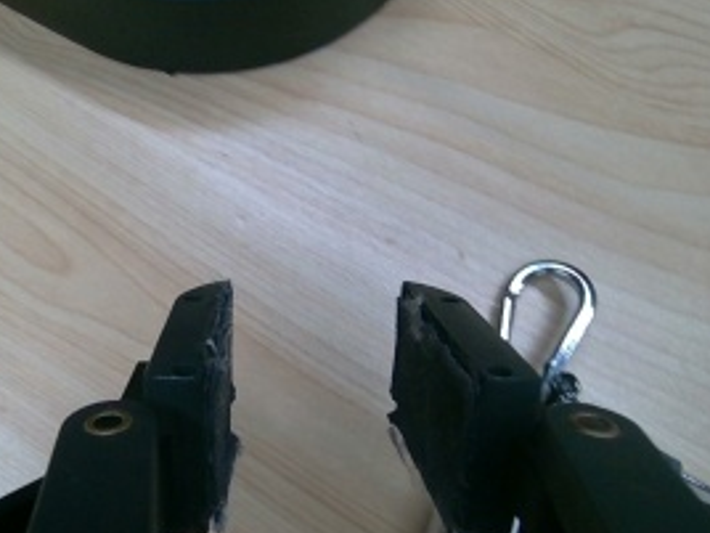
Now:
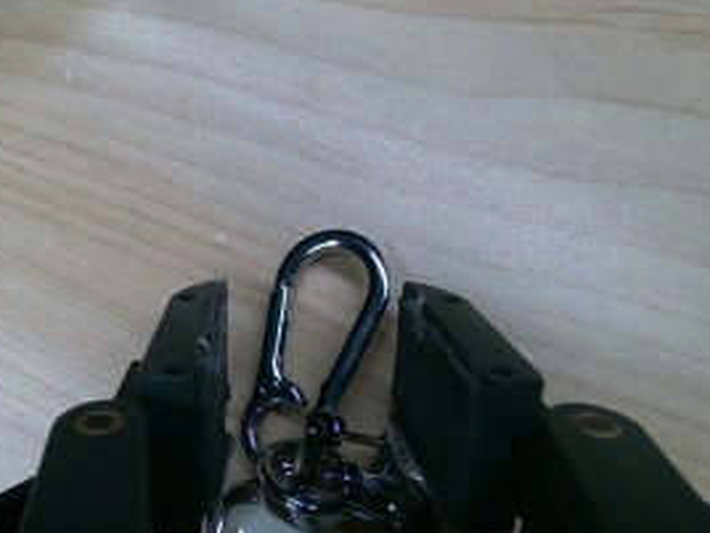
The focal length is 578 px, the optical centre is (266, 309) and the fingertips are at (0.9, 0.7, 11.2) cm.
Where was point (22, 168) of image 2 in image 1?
[318, 190]
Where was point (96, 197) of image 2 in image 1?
[371, 217]
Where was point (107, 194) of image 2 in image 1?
[379, 216]
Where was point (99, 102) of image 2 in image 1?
[374, 152]
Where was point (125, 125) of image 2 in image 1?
[394, 171]
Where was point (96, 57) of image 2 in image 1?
[372, 121]
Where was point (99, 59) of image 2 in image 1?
[374, 123]
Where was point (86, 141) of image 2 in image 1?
[365, 178]
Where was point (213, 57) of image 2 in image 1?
[454, 132]
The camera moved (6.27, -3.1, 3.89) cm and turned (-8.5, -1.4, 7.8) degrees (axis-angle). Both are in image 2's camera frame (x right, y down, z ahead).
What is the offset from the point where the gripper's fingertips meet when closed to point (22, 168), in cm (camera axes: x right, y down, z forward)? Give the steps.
Same point in image 1: (318, 190)
Lens distortion: small
Corrected for the turn = (318, 190) rotated by (8.5, 1.4, -7.8) degrees = (311, 90)
Parallax in x = 311 - 22 = 289 px
Pixels from centre = 311 - 266 = 45 px
Depth = (focal length * move right - pixels from centre * move ahead) / parallax = (578 * 6.27 - 45 * 3.89) / 289 = (3624.06 - 175.05) / 289 = 3449.01 / 289 = 11.9 cm
Right of the camera = (x - centre x) * depth / focal length = (22 - 266) * 11.9 / 578 = -5.0 cm
Down from the camera = (y - centre y) * depth / focal length = (168 - 309) * 11.9 / 578 = -2.9 cm
Offset = (right, down, depth) - fingertips = (-5.0, -2.9, 11.9) - (0.9, 0.7, 11.2) = (-5.9, -3.6, 0.7) cm
Between the fingers? no
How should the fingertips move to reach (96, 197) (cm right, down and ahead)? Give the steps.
Same point in image 1: (371, 217)
Lens distortion: small
Corrected for the turn = (371, 217) rotated by (8.5, 1.4, -7.8) degrees = (370, 111)
Parallax in x = 370 - 96 = 274 px
Pixels from centre = 370 - 266 = 104 px
Depth = (focal length * move right - pixels from centre * move ahead) / parallax = (578 * 6.27 - 104 * 3.89) / 274 = (3624.06 - 404.56) / 274 = 3219.5 / 274 = 11.8 cm
Right of the camera = (x - centre x) * depth / focal length = (96 - 266) * 11.8 / 578 = -3.5 cm
Down from the camera = (y - centre y) * depth / focal length = (197 - 309) * 11.8 / 578 = -2.3 cm
Offset = (right, down, depth) - fingertips = (-3.5, -2.3, 11.8) - (0.9, 0.7, 11.2) = (-4.4, -3.0, 0.6) cm
Between the fingers? no
